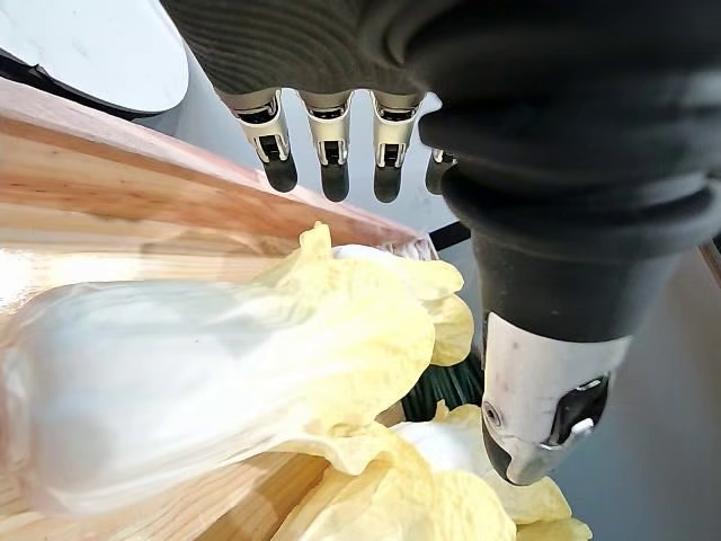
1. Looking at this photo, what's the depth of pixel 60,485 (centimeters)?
10.2 centimeters
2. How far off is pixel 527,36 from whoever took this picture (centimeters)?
4.8 centimeters
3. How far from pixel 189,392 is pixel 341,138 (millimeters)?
119 millimeters
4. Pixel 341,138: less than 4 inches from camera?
no
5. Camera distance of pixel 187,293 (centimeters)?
14.3 centimeters
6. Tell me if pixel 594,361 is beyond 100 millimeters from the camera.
no
